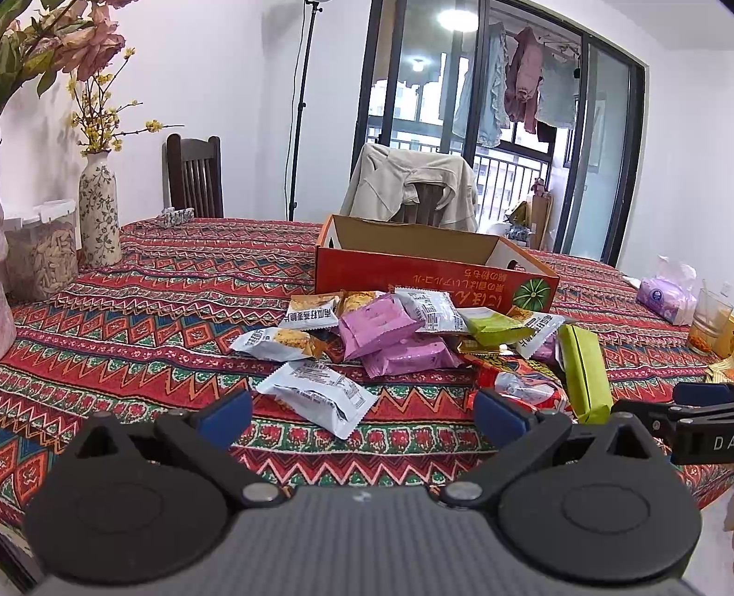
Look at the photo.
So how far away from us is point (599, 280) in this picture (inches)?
28.4 in
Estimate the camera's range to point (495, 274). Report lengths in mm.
412 mm
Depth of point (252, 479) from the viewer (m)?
0.062 m
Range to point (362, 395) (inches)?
10.4 in
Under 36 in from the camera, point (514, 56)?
no
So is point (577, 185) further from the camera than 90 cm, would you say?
yes
